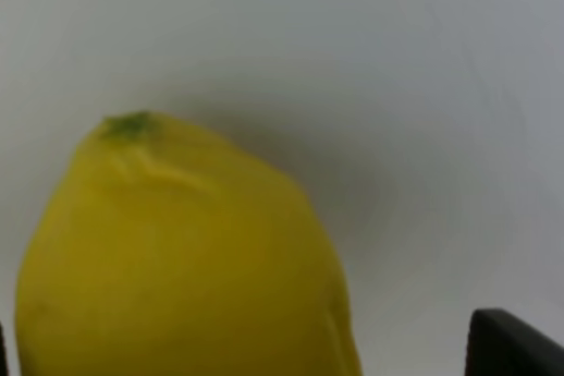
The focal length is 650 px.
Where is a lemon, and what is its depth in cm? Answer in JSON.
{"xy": [189, 286], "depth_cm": 10.1}
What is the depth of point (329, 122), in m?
0.153
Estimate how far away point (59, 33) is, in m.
0.141
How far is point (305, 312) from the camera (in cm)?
10.6
